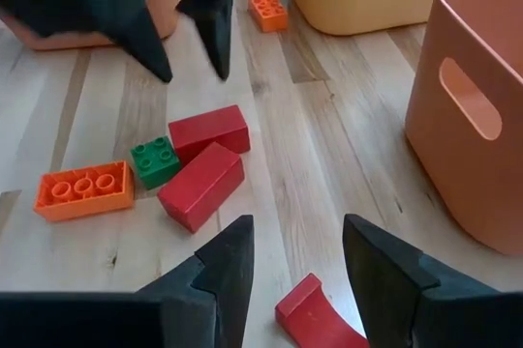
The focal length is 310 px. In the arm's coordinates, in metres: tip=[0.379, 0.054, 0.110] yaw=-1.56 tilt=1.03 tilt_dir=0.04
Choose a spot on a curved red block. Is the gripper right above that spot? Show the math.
Curved red block: at (317, 328)
Going straight down, the gripper lands at: (291, 301)
Gap right in the image ≈ 0.015 m
Gap up in the image ≈ -0.010 m
Image right, in the arm's axes = (cos(yaw), sin(yaw)) = (cos(-1.56), sin(-1.56)) = (0.011, -1.000)
Image up, in the arm's axes = (-sin(yaw), cos(yaw)) = (1.000, 0.011)
Move = gap right × image right + gap up × image up = 0.015 × (0.011, -1.000) + (-0.010) × (1.000, 0.011) = (-0.010, -0.015) m
New position = tip + move = (0.379, 0.054) + (-0.010, -0.015) = (0.369, 0.039) m
Distance to move = √((-0.010)² + (-0.015)²) = 0.018 m
Lined up (within 0.02 m)? 0.018 < 0.02, so yes
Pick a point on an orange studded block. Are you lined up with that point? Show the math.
Orange studded block: at (86, 191)
Going straight down, the gripper lands at: (291, 301)
Gap right in the image ≈ -0.146 m
Gap up in the image ≈ 0.079 m
Image right, in the arm's axes = (cos(yaw), sin(yaw)) = (cos(-1.56), sin(-1.56)) = (0.011, -1.000)
Image up, in the arm's axes = (-sin(yaw), cos(yaw)) = (1.000, 0.011)
Move = gap right × image right + gap up × image up = -0.146 × (0.011, -1.000) + 0.079 × (1.000, 0.011) = (0.077, 0.147) m
New position = tip + move = (0.379, 0.054) + (0.077, 0.147) = (0.456, 0.201) m
Distance to move = √(0.077² + 0.147²) = 0.166 m
Lined up (within 0.02 m)? 0.166 ≥ 0.02, so no
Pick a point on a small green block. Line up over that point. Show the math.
Small green block: at (158, 164)
Going straight down, the gripper lands at: (291, 301)
Gap right in the image ≈ -0.099 m
Gap up in the image ≈ 0.106 m
Image right, in the arm's axes = (cos(yaw), sin(yaw)) = (cos(-1.56), sin(-1.56)) = (0.011, -1.000)
Image up, in the arm's axes = (-sin(yaw), cos(yaw)) = (1.000, 0.011)
Move = gap right × image right + gap up × image up = -0.099 × (0.011, -1.000) + 0.106 × (1.000, 0.011) = (0.105, 0.100) m
New position = tip + move = (0.379, 0.054) + (0.105, 0.100) = (0.484, 0.154) m
Distance to move = √(0.105² + 0.100²) = 0.145 m
Lined up to begin with (within 0.02 m)? 0.145 ≥ 0.02, so no
